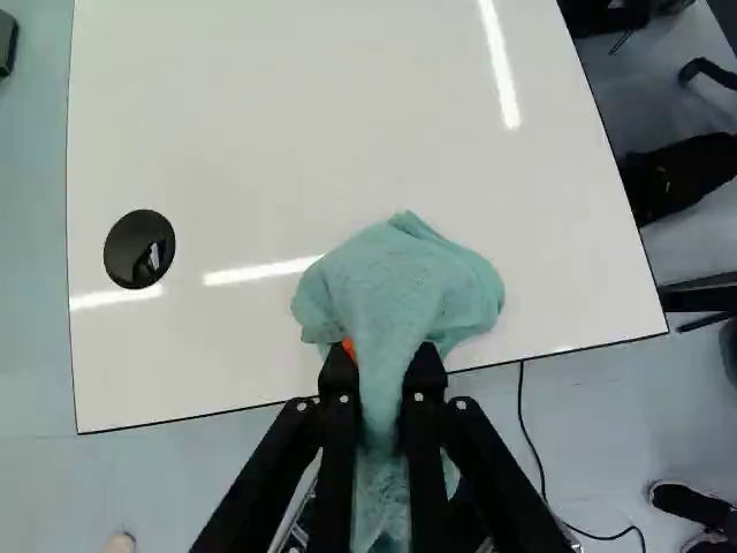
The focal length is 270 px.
**Depth check: which is nearer the camera, the surface at <624, 106> or the surface at <74, 152>?**
surface at <74, 152>

**Need depth of the surface at <377, 112> from the camera. [metres]**
0.289

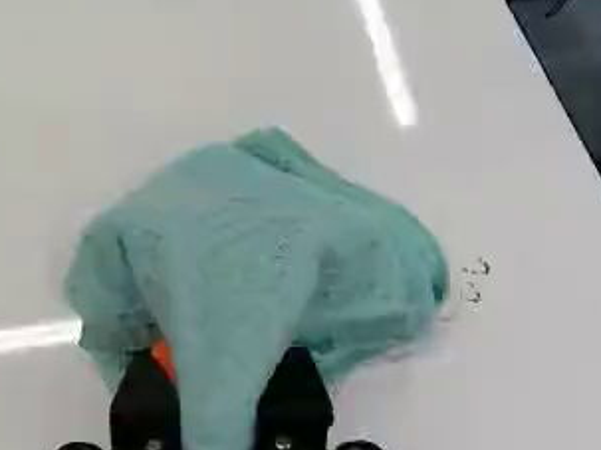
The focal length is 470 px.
**Depth check: which is nearer the camera, the surface at <280, 449> or the surface at <346, 153>?**
surface at <280, 449>

**Need depth of the surface at <320, 48> from the camera. [metres]**
0.319

